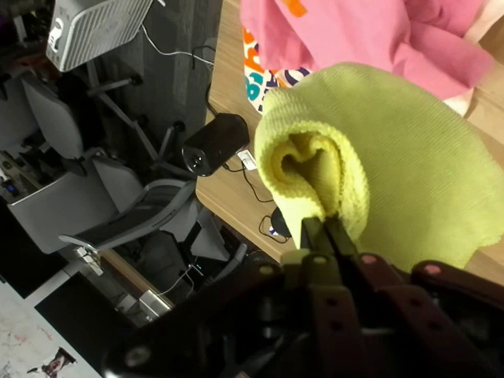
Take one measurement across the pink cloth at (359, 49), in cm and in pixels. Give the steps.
True size ≈ 21.1 cm
Edges: (259, 49), (482, 49)
Size in the image = 482 − 259 = 223 px
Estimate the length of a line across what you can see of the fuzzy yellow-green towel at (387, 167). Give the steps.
True size ≈ 9.1 cm
Edges: (286, 220), (470, 125)
Size in the image = √((470 − 286)² + (220 − 125)²) = 207 px
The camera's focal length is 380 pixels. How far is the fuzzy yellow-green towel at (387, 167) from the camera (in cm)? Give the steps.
Depth = focal length × true size ÷ size in the image = 380 × 9.1 ÷ 207 = 16.7 cm
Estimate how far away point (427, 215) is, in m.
0.17
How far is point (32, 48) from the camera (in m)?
2.75
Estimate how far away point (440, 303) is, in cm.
11.3
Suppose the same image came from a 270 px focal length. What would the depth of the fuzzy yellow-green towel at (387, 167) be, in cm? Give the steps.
Depth = focal length × true size ÷ size in the image = 270 × 9.1 ÷ 207 = 11.9 cm
